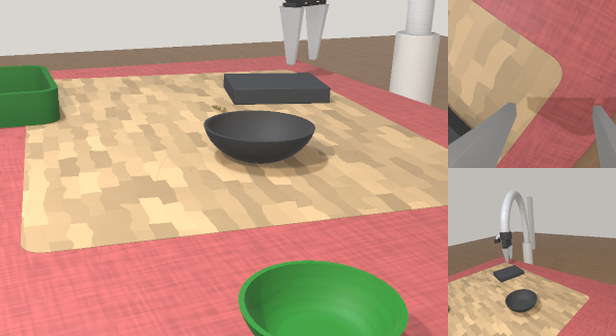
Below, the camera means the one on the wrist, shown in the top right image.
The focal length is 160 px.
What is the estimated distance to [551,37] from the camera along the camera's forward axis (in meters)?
0.119

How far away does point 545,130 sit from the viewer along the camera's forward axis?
151 mm

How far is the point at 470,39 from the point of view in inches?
5.28

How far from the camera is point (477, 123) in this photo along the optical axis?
0.167 meters

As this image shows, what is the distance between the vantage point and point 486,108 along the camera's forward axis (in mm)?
156

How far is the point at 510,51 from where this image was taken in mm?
129

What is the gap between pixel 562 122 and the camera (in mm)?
144
